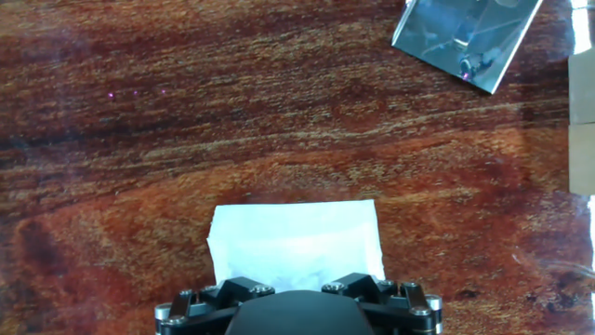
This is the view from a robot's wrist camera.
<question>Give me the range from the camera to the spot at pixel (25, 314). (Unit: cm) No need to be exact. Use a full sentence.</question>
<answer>The photo places the spot at pixel (25, 314) at a depth of 37 centimetres.</answer>
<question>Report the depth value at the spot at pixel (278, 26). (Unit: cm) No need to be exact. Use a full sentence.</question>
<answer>The distance between the lens and the spot at pixel (278, 26) is 36 centimetres.</answer>
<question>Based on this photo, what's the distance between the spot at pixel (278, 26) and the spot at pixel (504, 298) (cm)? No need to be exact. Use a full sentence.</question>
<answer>The segment joining the spot at pixel (278, 26) and the spot at pixel (504, 298) has a length of 31 centimetres.</answer>
